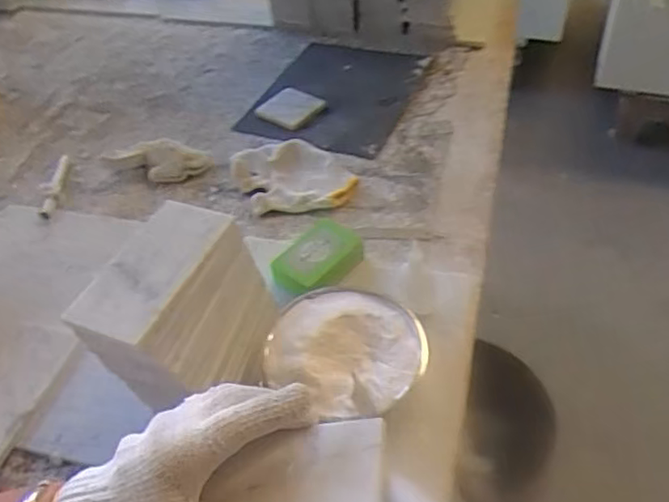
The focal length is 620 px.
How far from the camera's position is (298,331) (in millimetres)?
578

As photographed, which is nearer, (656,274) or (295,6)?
(295,6)

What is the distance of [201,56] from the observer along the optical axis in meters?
0.96

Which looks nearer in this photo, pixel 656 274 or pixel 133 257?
pixel 133 257

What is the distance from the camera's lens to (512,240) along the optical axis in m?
1.72

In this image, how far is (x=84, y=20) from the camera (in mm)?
1033

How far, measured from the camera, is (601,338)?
1.57 m

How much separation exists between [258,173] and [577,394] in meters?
1.09

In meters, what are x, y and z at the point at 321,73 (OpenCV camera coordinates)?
(-0.019, -0.261, 0.915)

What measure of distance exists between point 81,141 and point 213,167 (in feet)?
0.64

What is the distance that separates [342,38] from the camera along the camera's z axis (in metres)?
1.02

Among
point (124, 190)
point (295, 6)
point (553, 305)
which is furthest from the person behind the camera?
point (553, 305)

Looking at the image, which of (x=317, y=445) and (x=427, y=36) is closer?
(x=317, y=445)

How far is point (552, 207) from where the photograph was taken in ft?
5.76

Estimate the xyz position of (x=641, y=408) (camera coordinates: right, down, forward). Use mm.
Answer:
(719, 369, 1461)

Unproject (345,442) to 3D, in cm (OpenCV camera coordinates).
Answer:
(0.7, 11.9, 38.6)

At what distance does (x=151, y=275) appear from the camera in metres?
0.51

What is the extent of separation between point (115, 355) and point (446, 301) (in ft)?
1.07

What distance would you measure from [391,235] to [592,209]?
47.42 inches

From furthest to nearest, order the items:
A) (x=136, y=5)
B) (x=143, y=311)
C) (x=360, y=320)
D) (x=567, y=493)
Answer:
(x=567, y=493)
(x=136, y=5)
(x=360, y=320)
(x=143, y=311)

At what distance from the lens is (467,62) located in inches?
37.86

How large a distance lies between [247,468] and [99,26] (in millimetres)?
877

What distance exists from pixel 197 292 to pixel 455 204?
0.37m
